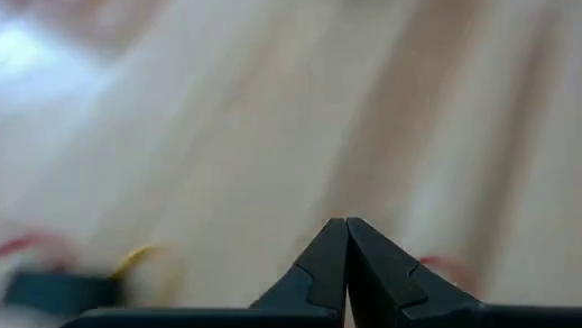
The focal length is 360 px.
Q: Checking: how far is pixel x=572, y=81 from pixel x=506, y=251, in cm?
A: approx 10.8 cm
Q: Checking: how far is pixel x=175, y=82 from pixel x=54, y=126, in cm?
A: approx 6.8 cm
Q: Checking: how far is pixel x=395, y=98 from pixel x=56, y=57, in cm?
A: approx 19.9 cm
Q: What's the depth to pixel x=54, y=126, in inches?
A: 8.1 in.
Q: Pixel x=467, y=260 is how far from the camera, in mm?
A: Estimated at 159 mm.
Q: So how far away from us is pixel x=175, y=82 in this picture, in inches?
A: Pixel x=175, y=82 sits about 8.3 in away.
